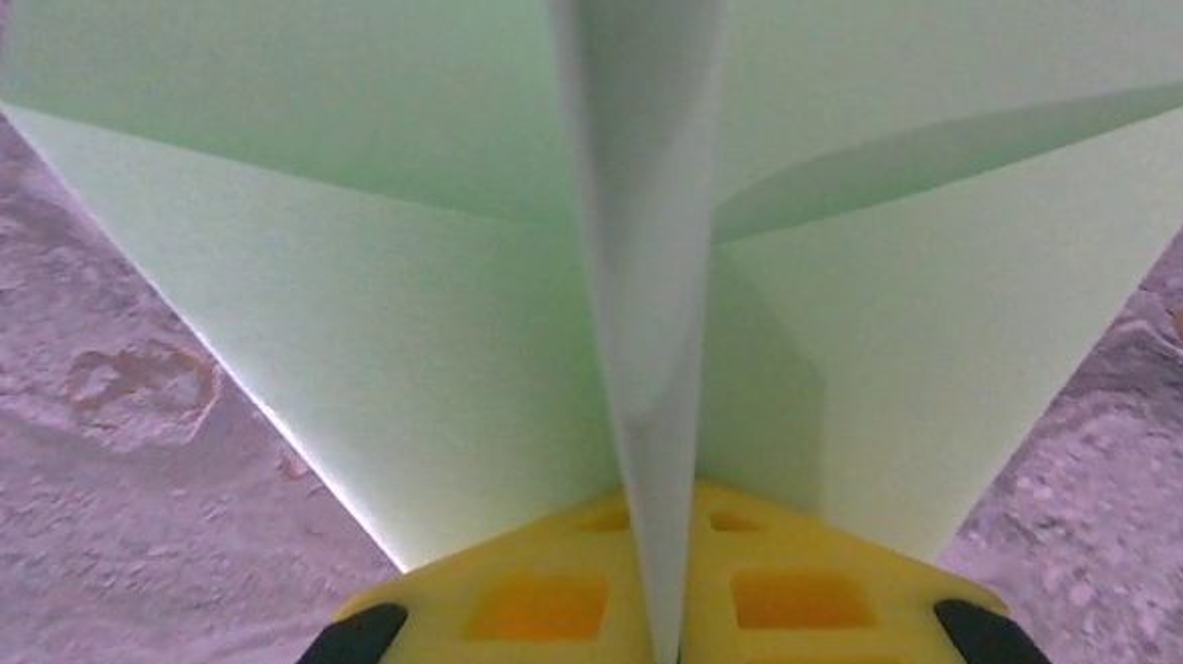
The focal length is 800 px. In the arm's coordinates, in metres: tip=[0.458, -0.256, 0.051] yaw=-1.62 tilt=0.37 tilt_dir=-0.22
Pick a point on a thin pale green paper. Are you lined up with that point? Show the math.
Thin pale green paper: at (1006, 39)
Where the gripper would land: (655, 443)
Offset right in the image: about 0.045 m
Offset up in the image: about 0.058 m
Image right, in the arm's axes = (cos(yaw), sin(yaw)) = (cos(-1.62), sin(-1.62)) = (-0.049, -0.999)
Image up, in the arm's axes = (-sin(yaw), cos(yaw)) = (0.999, -0.049)
Move = offset right * image right + offset up * image up = 0.045 * (-0.049, -0.999) + 0.058 * (0.999, -0.049) = (0.056, -0.048) m
New position = tip + move = (0.458, -0.256) + (0.056, -0.048) = (0.514, -0.304) m
Length of the move = sqrt(0.056^2 + (-0.048)^2) = 0.074 m
Lined up (within 0.02 m)? 0.074 >= 0.02, so no
